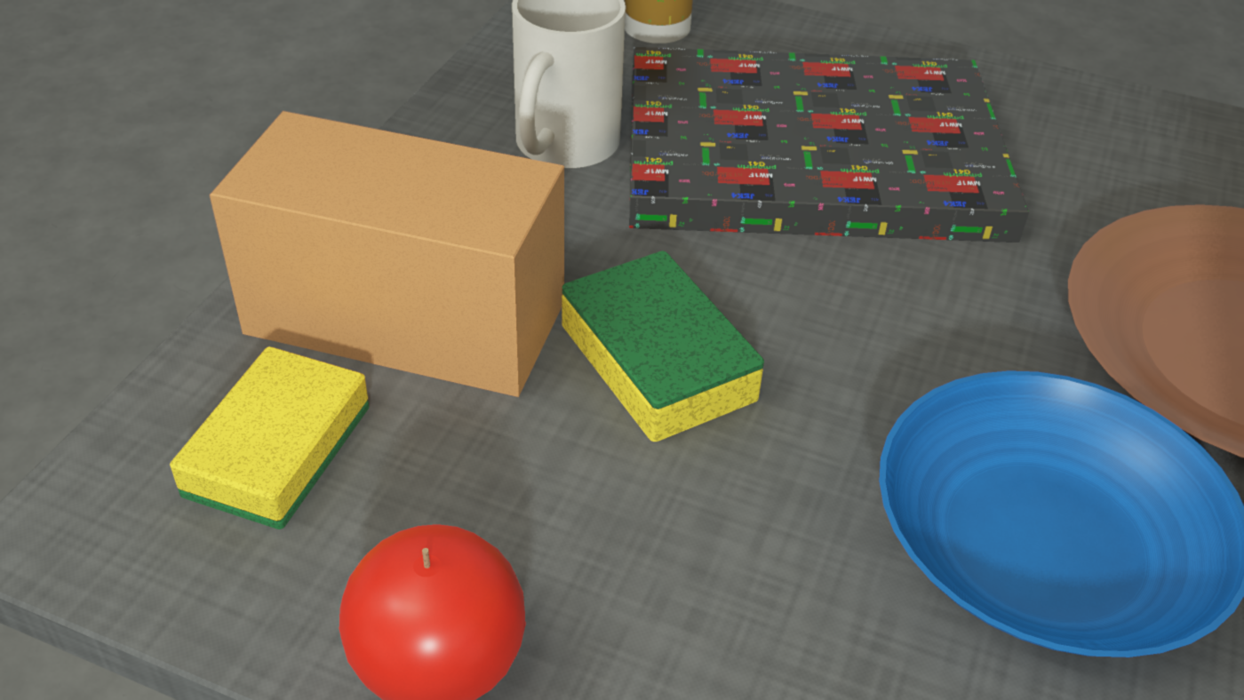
How far is the box seen at column 395, row 250 from me, looking through this camera?
(A) 1874 millimeters (B) 1094 millimeters (C) 639 millimeters (D) 3209 millimeters
(C)
Compute the depth difference, the mug seen at column 568, row 79 minus the bowl seen at column 1064, row 513.
(A) 328 millimeters (B) 672 millimeters (C) 160 millimeters
(C)
Between the mug seen at column 568, row 79 and the bowl seen at column 1064, row 513, how far is it?
(A) 789 millimeters (B) 396 millimeters
(B)
Distance of the spot at pixel column 987, row 588 from the lens?
(A) 389 millimeters (B) 602 millimeters
(B)
How much distance separates the camera from the spot at pixel column 539, row 600?
(A) 1134 millimeters (B) 594 millimeters
(B)
Determine the distance from the box seen at column 395, row 250 to the spot at pixel column 957, row 504.
(A) 312 millimeters (B) 214 millimeters
(A)
How far does the spot at pixel column 559, row 290 lie from the point of view of this shot?
(A) 2274 millimeters (B) 411 millimeters (C) 1286 millimeters (D) 727 millimeters
(D)
How far is the spot at pixel column 276, row 183 away from the spot at pixel column 539, row 600?
(A) 383 millimeters (B) 571 millimeters (C) 852 millimeters (D) 257 millimeters
(D)
